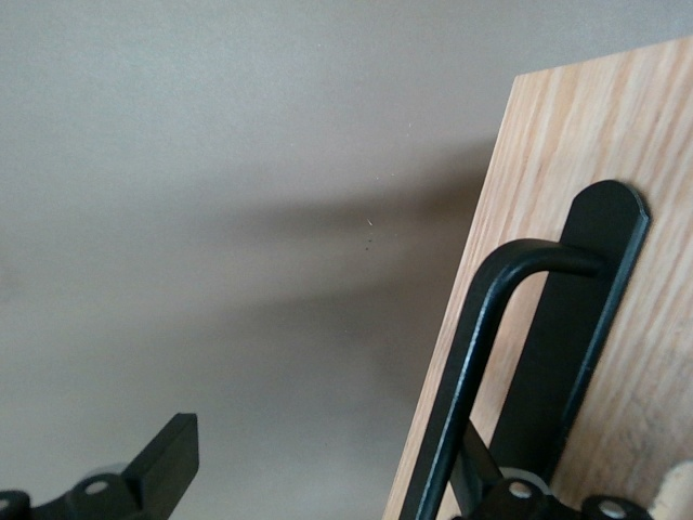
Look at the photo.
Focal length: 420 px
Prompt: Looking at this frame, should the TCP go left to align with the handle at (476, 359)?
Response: no

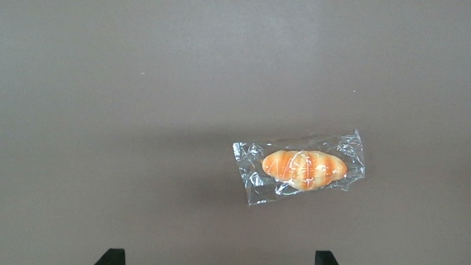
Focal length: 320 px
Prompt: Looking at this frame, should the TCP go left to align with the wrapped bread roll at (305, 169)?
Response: no

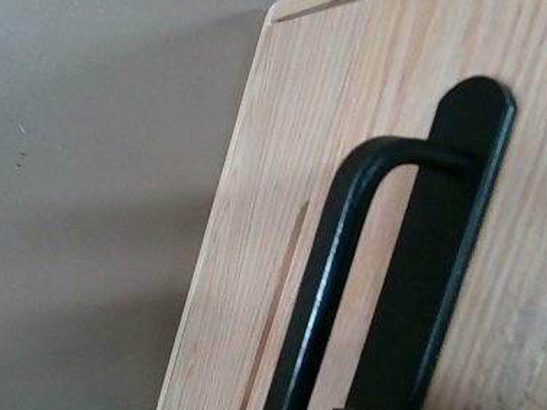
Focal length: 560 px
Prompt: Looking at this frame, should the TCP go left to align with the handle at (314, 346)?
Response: no

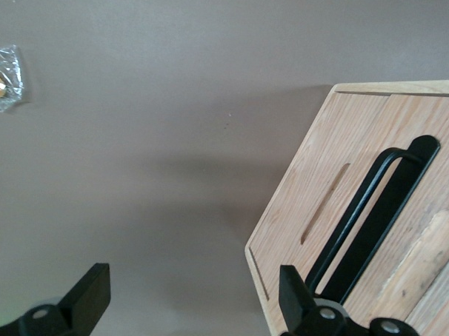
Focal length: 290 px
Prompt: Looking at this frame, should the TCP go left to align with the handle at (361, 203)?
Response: no

